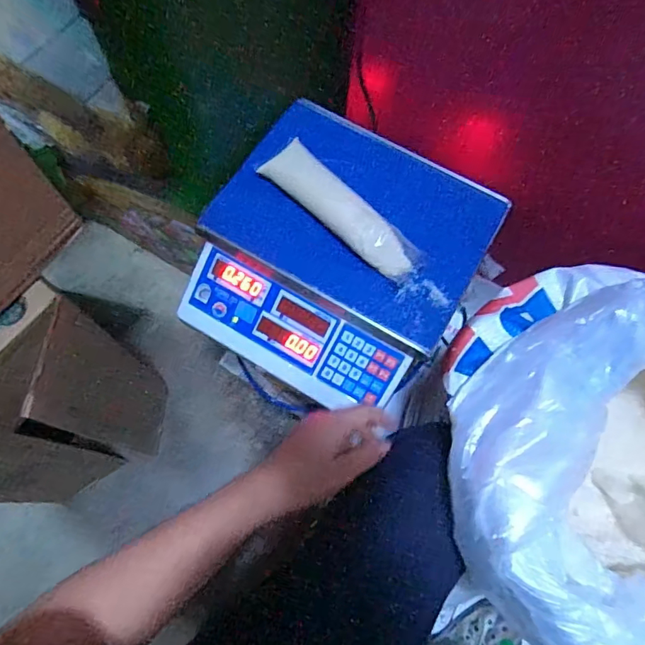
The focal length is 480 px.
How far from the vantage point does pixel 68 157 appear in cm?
77.5

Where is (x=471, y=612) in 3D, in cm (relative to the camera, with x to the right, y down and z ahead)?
(23.2, 45.2, 74.7)

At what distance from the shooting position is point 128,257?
987 mm

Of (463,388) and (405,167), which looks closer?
(463,388)

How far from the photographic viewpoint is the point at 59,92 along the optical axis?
71.4 centimetres

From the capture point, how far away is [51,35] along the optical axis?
651 mm

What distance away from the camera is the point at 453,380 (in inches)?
19.47

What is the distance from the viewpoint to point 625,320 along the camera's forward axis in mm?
409

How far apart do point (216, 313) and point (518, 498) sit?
0.377 metres

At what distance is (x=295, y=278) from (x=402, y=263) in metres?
0.123

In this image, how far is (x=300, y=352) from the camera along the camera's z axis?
1.850 ft

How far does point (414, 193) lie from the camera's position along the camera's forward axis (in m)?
0.585

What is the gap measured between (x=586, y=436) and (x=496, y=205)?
0.285m

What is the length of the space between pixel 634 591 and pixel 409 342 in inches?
11.34

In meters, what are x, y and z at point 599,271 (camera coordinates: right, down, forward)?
(0.297, -0.055, 0.513)

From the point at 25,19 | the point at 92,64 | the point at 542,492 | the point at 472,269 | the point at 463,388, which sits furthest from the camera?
the point at 92,64

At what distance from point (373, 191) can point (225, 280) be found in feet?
0.682

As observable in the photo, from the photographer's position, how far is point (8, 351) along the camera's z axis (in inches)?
20.05

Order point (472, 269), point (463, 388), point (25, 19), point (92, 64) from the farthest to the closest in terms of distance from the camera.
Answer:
point (92, 64) → point (25, 19) → point (472, 269) → point (463, 388)

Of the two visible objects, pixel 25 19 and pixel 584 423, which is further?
pixel 25 19

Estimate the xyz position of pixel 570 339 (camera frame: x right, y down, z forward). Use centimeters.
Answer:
(22.0, 1.5, 42.5)

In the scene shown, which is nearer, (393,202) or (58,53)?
(393,202)

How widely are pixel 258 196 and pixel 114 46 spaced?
1.158 ft
